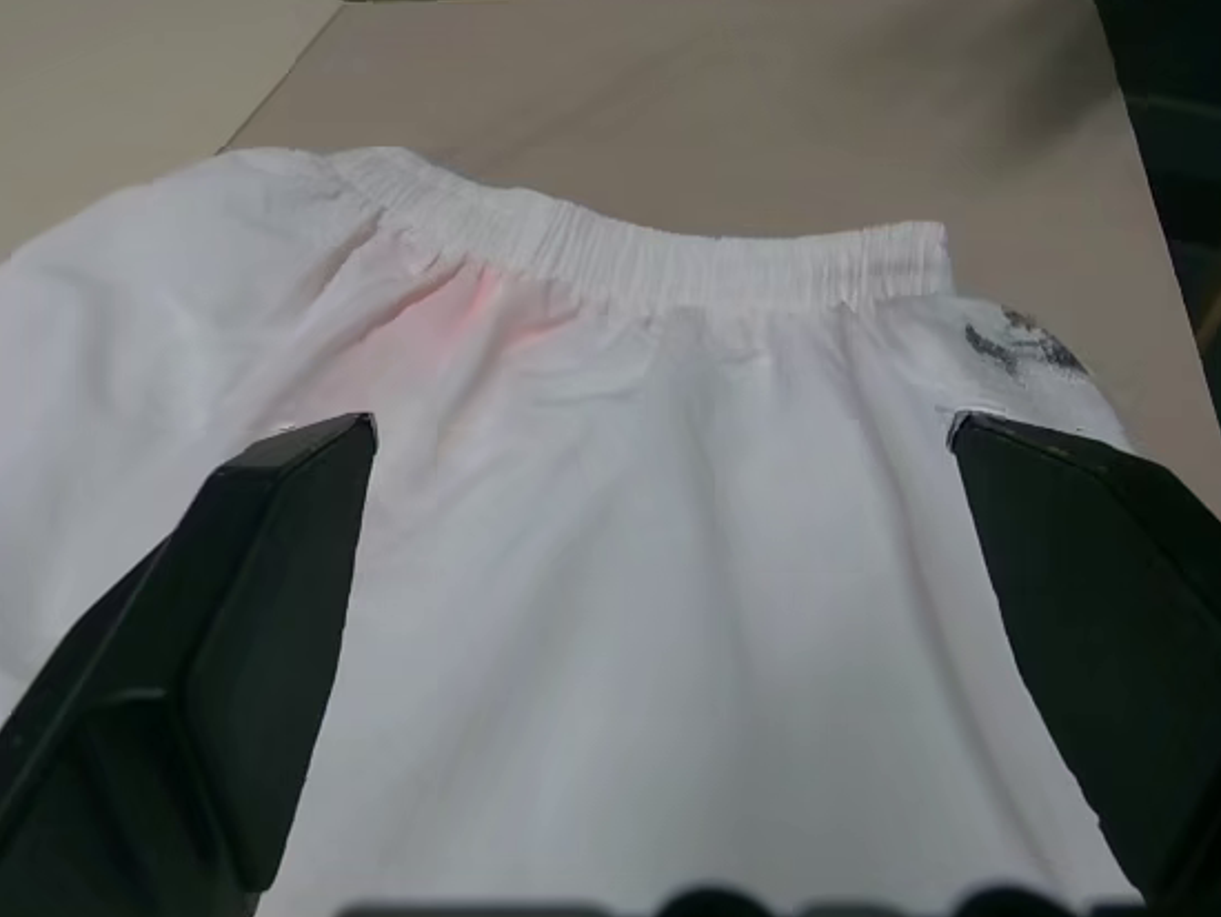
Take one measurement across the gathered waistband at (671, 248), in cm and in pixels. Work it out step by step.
Physical size ≈ 18.8 cm
Opposite edges: (385, 209), (950, 287)
Size in the image = √((950 − 385)² + (287 − 209)²) = 570 px
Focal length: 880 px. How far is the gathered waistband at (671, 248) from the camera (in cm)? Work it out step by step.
Depth = focal length × physical size / size in the image = 880 × 18.8 / 570 = 29.0 cm
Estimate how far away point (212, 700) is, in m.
0.063
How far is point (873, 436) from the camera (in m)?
0.243
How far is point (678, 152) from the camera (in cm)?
35.5
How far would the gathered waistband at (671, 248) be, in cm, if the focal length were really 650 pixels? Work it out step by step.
Depth = focal length × physical size / size in the image = 650 × 18.8 / 570 = 21.4 cm
